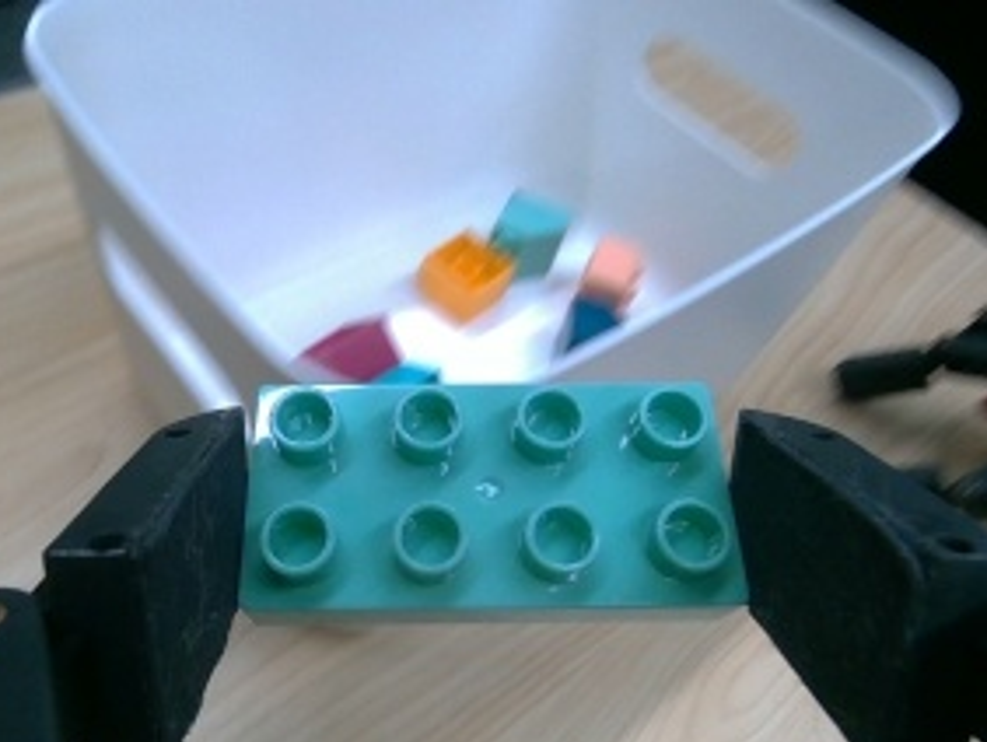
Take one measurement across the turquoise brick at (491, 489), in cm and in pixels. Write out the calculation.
Real size ≈ 3.0 cm
Endpoints: (491, 388), (493, 619)
Size in the image = √((493 − 491)² + (619 − 388)²) = 231 px
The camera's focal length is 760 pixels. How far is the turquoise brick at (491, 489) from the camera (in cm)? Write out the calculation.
Depth = focal length × real size / size in the image = 760 × 3.0 / 231 = 9.9 cm
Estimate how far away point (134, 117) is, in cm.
24.9
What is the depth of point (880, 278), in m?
0.44
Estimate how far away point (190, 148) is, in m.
0.27
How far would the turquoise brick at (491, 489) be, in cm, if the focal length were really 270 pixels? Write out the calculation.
Depth = focal length × real size / size in the image = 270 × 3.0 / 231 = 3.5 cm
